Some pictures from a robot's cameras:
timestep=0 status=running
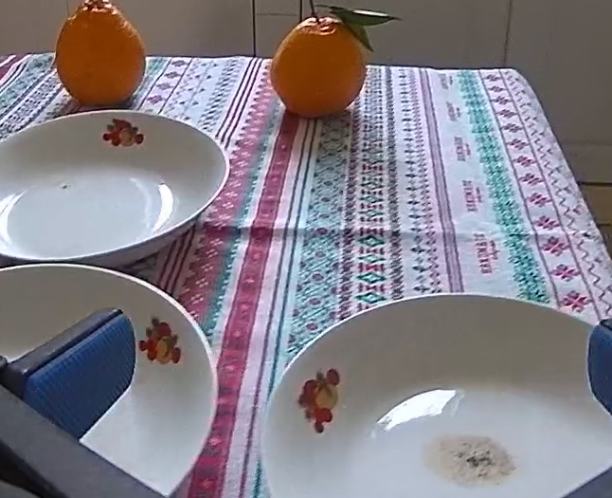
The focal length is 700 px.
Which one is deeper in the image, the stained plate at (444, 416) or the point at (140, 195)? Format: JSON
{"answer": "point at (140, 195)"}
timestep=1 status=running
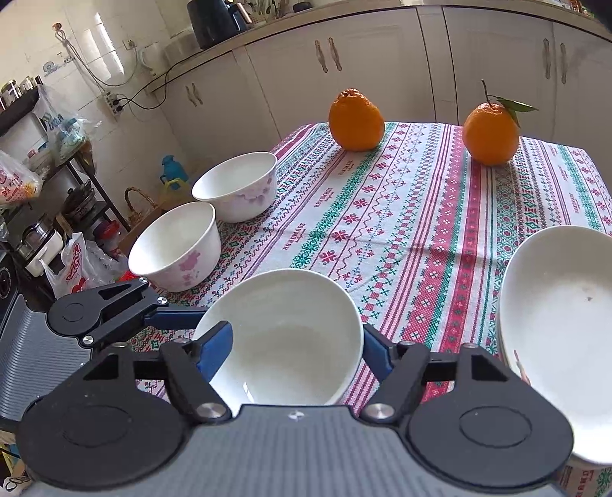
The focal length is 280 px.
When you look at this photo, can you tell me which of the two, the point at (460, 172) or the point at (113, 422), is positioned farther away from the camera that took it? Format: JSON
{"answer": "point at (460, 172)"}
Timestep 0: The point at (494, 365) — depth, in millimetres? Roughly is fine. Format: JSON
{"answer_mm": 331}
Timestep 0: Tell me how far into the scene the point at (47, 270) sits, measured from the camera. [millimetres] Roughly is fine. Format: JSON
{"answer_mm": 358}
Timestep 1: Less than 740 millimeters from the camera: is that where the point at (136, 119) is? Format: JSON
{"answer": false}
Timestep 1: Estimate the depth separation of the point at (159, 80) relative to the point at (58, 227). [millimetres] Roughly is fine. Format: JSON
{"answer_mm": 297}
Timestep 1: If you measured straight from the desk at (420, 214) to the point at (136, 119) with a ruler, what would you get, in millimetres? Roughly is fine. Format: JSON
{"answer_mm": 1810}
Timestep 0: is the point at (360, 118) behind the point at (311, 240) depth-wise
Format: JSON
{"answer": true}
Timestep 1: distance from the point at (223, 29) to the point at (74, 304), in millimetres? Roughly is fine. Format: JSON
{"answer_mm": 1403}
